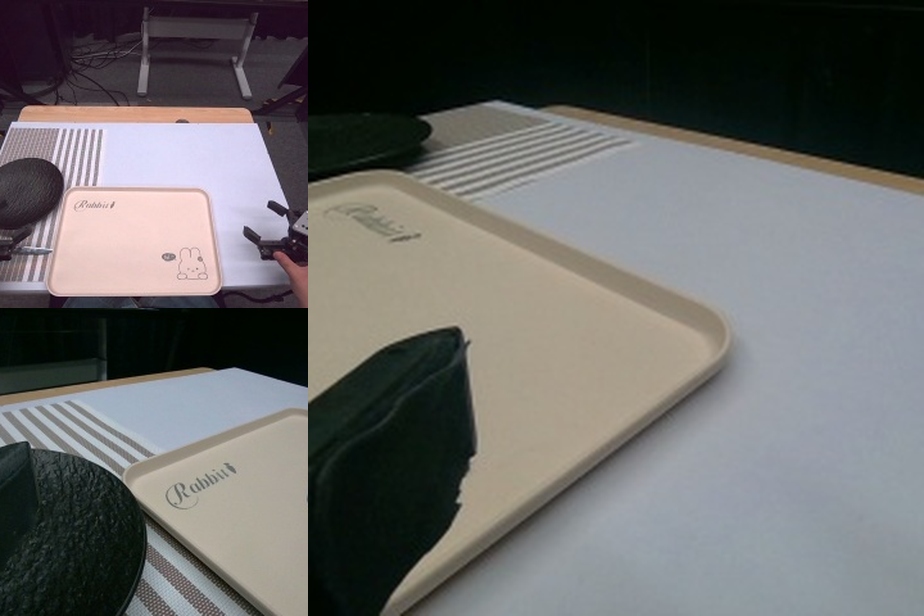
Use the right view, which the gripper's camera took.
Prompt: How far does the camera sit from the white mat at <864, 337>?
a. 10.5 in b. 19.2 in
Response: a.

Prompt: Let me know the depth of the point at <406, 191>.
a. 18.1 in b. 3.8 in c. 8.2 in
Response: a.

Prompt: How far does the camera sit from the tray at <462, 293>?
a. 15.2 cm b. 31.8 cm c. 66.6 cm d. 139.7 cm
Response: b.

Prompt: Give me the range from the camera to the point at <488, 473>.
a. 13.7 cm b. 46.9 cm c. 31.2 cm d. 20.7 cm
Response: d.

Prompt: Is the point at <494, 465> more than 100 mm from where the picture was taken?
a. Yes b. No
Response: a.

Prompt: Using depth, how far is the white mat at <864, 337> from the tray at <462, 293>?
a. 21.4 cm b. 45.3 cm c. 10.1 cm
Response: a.

